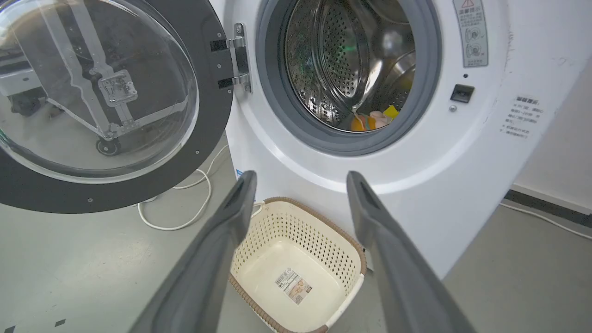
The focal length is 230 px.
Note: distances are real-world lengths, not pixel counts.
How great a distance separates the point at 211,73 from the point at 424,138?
0.404m

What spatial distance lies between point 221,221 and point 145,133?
0.365m

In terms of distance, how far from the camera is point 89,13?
0.260m

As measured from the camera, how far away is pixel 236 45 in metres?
0.463

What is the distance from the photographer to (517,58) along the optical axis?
22.8 cm

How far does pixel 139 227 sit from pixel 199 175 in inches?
11.23

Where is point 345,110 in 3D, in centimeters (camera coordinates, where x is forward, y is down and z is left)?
(79.9, -19.2, -17.9)

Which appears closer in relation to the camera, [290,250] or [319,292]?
[319,292]

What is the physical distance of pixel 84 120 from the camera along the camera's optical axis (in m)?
0.309

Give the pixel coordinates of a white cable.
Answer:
(175, 228)

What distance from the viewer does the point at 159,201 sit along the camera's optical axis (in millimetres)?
824

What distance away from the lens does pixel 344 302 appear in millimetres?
379

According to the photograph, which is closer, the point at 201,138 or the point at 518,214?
the point at 201,138

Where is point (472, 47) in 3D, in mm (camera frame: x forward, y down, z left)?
(260, -140, -212)

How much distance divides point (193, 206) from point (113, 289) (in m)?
0.313

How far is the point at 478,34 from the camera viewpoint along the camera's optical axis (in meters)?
0.251

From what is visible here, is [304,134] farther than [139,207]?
No

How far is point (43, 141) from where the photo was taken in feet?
0.980
